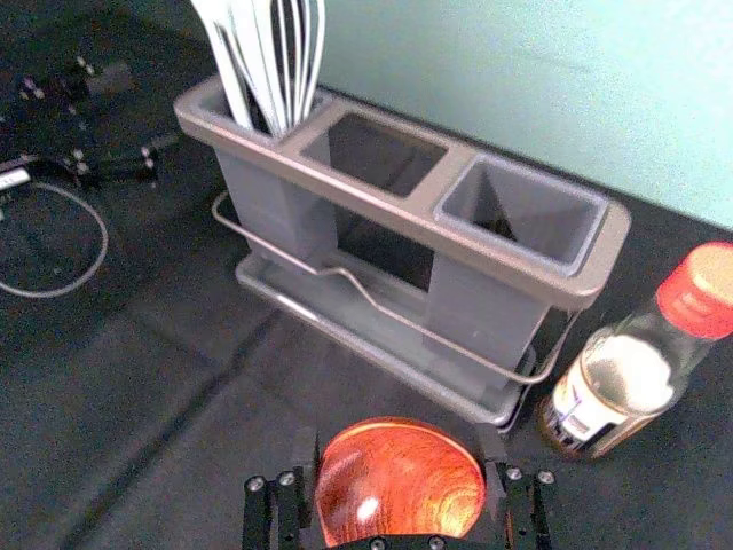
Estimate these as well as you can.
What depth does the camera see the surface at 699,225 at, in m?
0.408 m
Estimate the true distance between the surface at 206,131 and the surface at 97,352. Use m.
0.205 m
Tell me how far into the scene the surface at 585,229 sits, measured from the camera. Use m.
0.196 m
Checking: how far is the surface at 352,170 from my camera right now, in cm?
23.7 cm
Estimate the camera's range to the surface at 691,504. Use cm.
27.6 cm
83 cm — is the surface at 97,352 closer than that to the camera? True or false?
true
